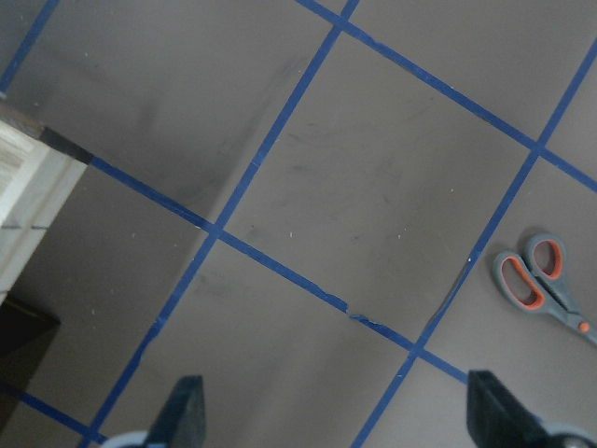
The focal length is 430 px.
Relative to the end effector, the scissors falls on the right.
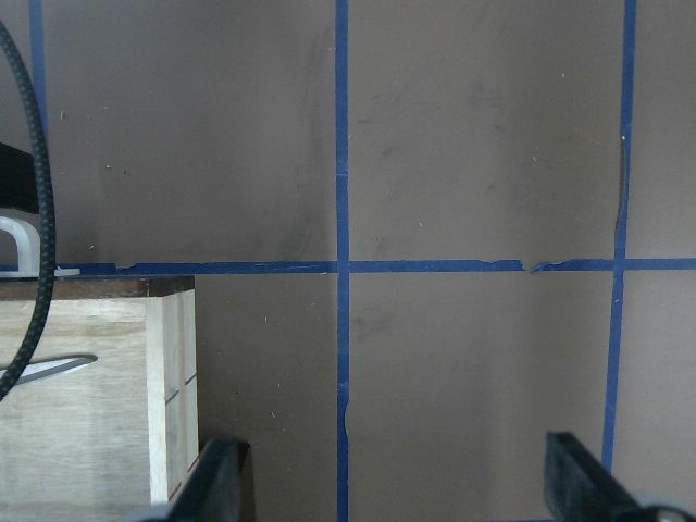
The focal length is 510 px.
Relative to the end effector, the scissors falls on the left.
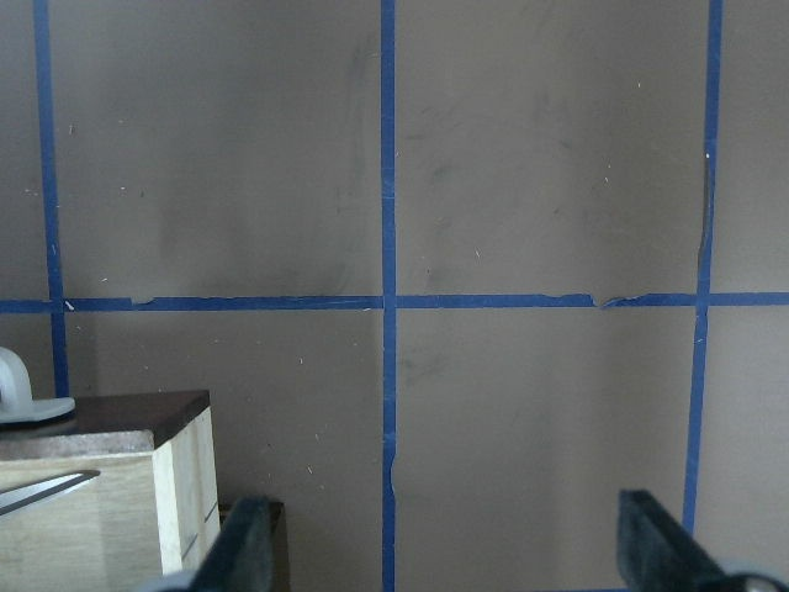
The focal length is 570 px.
Relative to the end effector, the scissors @ 17,498 falls on the left.
